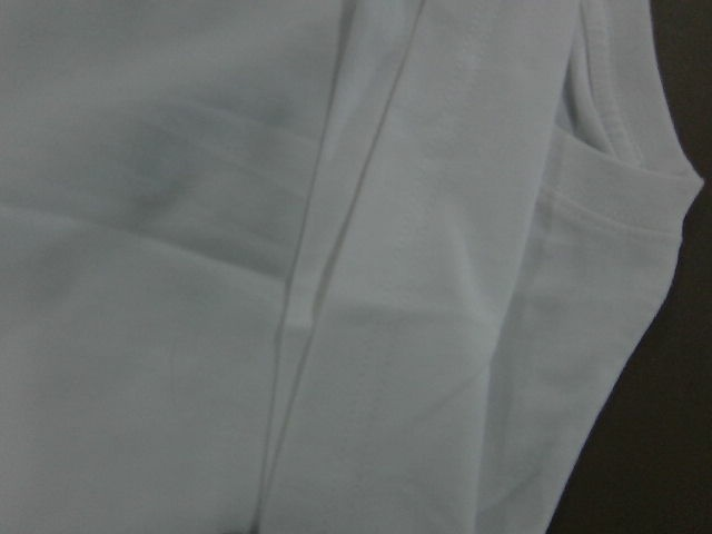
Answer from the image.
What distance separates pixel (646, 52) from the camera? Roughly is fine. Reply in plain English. It's about 183 millimeters away.
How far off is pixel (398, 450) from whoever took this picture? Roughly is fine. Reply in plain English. Roughly 151 millimeters from the viewpoint.
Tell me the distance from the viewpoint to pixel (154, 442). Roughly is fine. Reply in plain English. Roughly 139 millimeters.
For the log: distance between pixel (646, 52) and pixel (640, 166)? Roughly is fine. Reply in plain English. They're about 43 millimeters apart.
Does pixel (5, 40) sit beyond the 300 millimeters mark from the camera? No
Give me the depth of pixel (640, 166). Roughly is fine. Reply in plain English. Close to 178 millimeters.
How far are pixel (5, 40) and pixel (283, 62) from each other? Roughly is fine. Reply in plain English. ~76 millimeters
